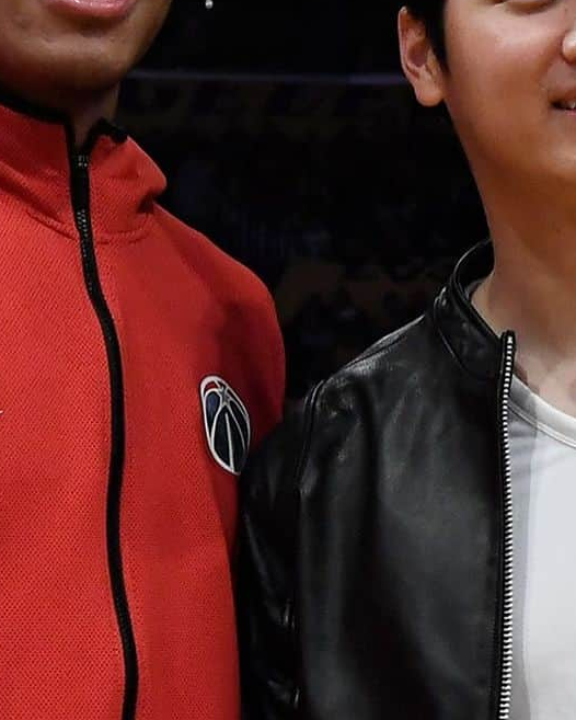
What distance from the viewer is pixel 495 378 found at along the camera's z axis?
1831 millimetres

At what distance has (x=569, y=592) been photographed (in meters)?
1.74

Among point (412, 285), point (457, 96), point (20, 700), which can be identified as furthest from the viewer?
point (412, 285)

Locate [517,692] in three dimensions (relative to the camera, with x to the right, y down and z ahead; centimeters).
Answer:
(25, 36, 174)

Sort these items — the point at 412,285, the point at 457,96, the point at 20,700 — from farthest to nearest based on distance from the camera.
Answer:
the point at 412,285 > the point at 457,96 > the point at 20,700

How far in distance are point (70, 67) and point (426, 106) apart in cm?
48

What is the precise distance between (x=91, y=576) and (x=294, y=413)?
420 mm

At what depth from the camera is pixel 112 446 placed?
1.79 m

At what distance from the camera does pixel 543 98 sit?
1.82 m

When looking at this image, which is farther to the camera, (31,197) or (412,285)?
(412,285)

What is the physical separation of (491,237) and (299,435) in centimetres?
35

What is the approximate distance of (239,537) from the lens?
2003 mm

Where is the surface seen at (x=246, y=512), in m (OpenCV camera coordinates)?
(-0.05, 0.19, 1.99)

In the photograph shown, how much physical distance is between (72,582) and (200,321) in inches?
20.1

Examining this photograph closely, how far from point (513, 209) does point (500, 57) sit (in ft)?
0.62

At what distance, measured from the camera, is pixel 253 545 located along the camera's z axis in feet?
6.47

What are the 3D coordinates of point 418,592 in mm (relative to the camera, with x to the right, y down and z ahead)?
(145, 258, 1791)

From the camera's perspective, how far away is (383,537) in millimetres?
1850

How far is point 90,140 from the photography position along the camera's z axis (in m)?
2.03

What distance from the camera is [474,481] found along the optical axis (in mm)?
1811

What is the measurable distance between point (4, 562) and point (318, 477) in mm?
429

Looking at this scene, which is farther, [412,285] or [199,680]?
[412,285]
